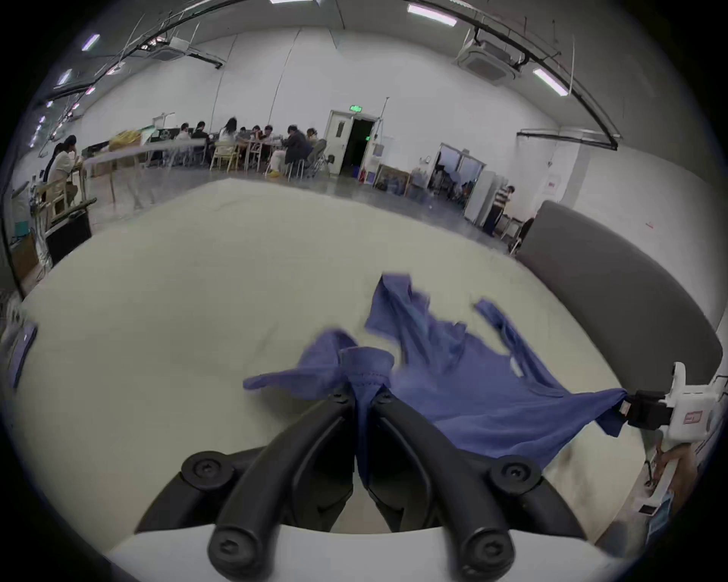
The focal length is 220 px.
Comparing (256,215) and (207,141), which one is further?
(207,141)

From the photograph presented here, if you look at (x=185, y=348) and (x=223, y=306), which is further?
(x=223, y=306)

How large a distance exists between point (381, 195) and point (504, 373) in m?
5.519

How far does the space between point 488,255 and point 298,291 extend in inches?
41.01

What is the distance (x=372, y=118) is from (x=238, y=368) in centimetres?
731.8

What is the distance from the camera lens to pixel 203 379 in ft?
0.630

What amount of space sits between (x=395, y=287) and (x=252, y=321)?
0.268 meters

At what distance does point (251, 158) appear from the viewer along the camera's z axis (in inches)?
165.48

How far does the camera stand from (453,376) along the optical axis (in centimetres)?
27.6

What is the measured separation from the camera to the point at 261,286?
355 mm

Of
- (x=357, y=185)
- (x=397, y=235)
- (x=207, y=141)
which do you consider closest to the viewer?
(x=397, y=235)

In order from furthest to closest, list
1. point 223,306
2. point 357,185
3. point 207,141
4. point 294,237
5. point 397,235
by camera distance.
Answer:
point 357,185 → point 207,141 → point 397,235 → point 294,237 → point 223,306

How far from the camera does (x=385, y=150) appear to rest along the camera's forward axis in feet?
18.858

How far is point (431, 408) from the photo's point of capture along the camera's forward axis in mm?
172

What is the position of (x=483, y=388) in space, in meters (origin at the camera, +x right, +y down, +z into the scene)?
(0.142, 0.116, 0.215)

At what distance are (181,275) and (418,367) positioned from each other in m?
0.430

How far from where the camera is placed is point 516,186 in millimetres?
5898

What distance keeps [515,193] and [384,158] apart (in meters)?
4.909

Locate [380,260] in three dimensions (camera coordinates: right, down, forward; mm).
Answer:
(43, -83, 566)

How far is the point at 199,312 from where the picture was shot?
263 mm

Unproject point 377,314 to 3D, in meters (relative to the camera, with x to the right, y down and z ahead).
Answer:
(0.023, 0.039, 0.374)

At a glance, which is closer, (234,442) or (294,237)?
(234,442)

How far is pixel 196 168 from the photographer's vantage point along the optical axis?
3665mm
